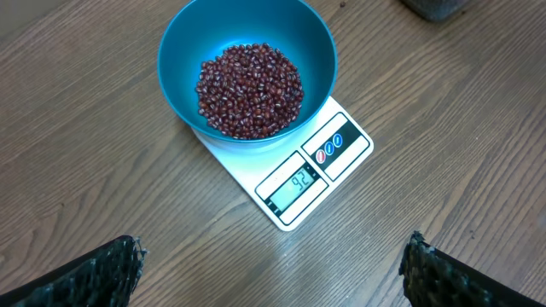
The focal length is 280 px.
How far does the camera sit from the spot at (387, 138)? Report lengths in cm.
35.0
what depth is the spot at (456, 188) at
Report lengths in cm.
33.7
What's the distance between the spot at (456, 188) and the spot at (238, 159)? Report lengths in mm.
267
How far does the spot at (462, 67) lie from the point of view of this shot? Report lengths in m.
0.383
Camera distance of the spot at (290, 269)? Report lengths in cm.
30.3
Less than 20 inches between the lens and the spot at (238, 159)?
Yes
